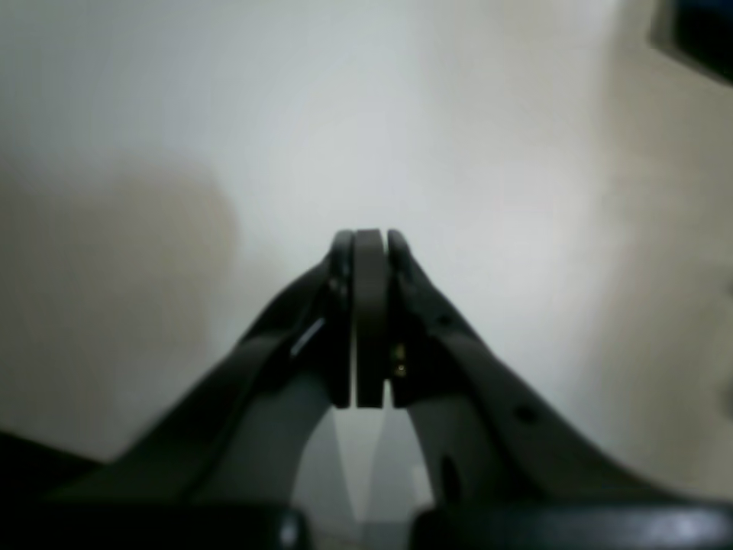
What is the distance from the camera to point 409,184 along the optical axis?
7.40 inches

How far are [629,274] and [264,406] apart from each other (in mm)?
162

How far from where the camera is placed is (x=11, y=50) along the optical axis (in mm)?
230

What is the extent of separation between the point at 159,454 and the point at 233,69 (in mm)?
205

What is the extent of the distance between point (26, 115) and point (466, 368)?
27.1 cm

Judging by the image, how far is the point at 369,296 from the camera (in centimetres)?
9.9

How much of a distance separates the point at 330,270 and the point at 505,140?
0.408 feet

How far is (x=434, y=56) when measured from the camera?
197 millimetres

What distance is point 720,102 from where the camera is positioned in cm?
17.7

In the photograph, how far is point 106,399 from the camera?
19.0 centimetres

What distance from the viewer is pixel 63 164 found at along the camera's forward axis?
21.3 centimetres

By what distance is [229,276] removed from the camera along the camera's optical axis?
0.191 metres

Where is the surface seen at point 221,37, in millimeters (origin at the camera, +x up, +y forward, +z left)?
(122, 213, 74)

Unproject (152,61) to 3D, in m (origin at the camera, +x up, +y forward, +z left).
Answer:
(0.112, 0.217, 0.112)

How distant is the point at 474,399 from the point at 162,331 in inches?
6.68

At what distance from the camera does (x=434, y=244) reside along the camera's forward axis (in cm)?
18.2

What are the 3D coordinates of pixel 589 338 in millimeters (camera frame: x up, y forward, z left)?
(-26, 167, -90)

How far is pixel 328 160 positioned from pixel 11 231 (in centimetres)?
16.9
